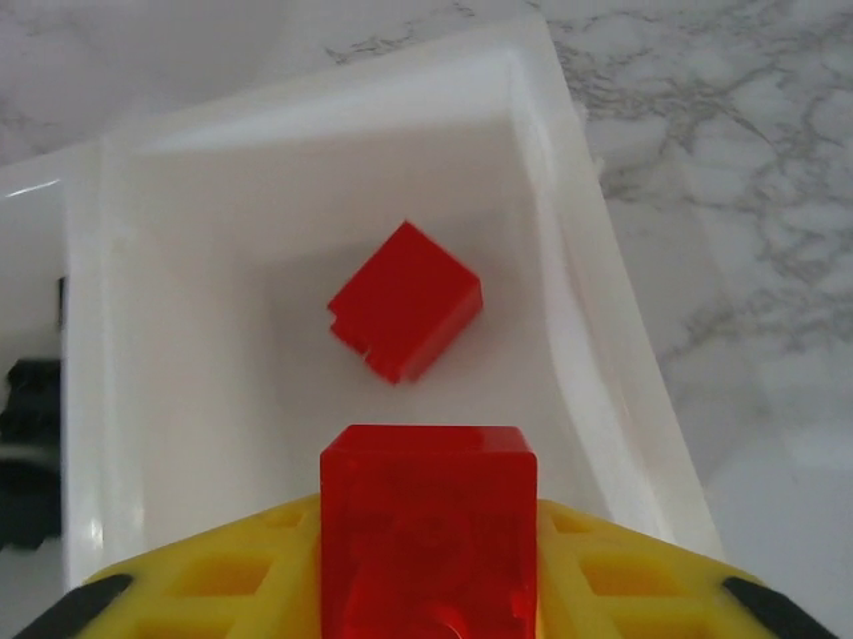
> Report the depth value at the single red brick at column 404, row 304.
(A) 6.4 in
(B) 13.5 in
A
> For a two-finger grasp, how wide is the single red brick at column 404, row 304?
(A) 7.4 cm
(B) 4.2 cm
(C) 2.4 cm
B
